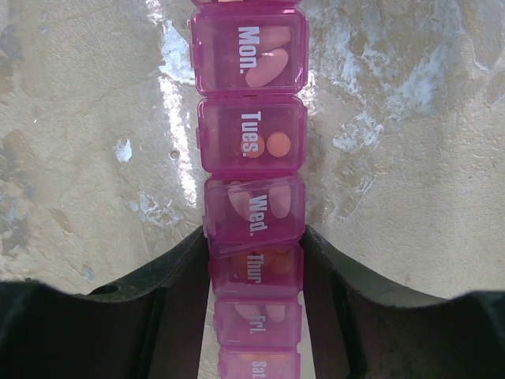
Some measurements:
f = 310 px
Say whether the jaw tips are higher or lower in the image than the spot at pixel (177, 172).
lower
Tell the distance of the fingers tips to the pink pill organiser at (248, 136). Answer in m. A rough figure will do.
0.05
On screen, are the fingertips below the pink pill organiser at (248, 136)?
yes
